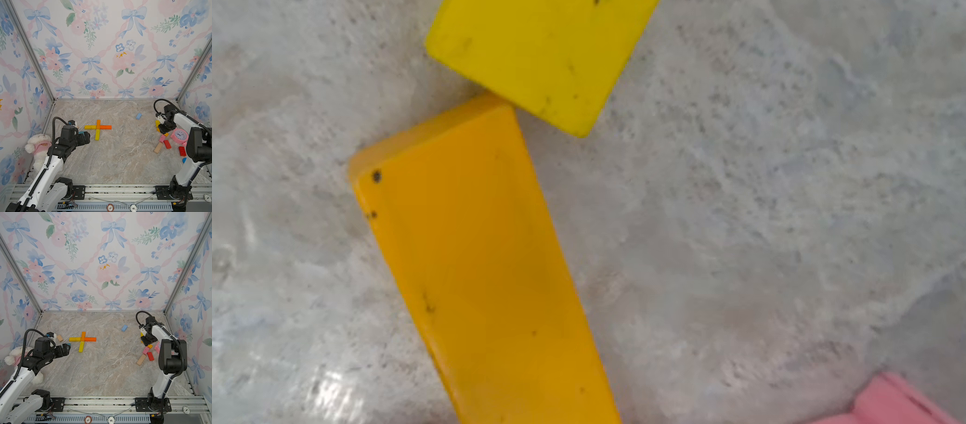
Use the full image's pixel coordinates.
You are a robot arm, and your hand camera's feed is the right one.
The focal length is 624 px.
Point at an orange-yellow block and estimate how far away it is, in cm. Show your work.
Pixel: (493, 316)
Opposite edges: (435, 365), (580, 300)
Apparent span = sqrt((580 - 435)^2 + (365 - 300)^2) = 159 px
Actual span: about 2.9 cm
Distance from the camera = focal length * actual span / apparent span = 624 * 2.9 / 159 = 11.4 cm
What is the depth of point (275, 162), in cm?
11.4
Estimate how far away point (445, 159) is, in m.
0.104
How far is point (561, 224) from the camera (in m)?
0.129
